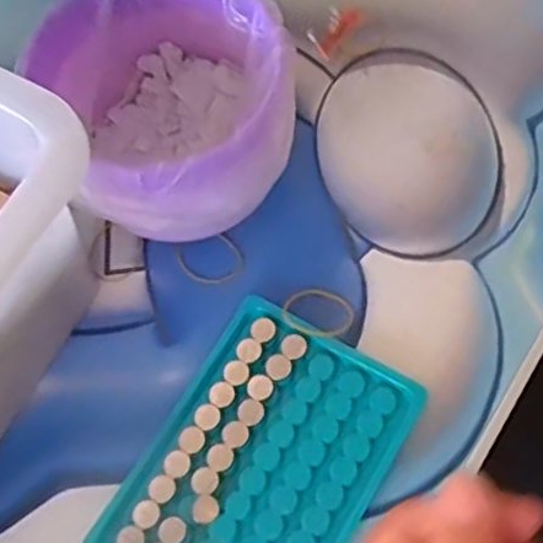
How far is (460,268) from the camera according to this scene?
1.148 feet

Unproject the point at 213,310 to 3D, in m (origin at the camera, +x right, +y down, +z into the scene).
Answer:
(-0.028, 0.019, 0.357)

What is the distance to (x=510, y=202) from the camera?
1.183ft

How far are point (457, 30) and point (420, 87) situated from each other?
0.157 ft

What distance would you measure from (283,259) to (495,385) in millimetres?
116

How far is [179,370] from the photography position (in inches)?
13.68

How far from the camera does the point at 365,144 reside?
383 mm

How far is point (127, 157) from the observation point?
364 mm

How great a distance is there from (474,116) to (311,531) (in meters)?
0.22

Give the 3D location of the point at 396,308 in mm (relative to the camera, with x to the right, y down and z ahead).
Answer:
(59, 18, 345)

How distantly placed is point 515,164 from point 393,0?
12.8 cm

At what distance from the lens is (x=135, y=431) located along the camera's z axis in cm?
33.9

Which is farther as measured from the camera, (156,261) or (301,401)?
(156,261)

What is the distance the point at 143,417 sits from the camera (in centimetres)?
34.2

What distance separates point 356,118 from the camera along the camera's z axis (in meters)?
0.39

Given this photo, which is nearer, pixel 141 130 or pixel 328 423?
pixel 328 423

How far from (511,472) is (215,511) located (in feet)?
0.46

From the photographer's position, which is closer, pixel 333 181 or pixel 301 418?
pixel 301 418

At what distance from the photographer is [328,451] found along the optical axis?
0.32 m

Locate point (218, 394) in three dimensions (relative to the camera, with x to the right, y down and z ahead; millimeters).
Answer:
(-23, 54, 328)

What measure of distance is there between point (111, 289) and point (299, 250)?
0.09 m
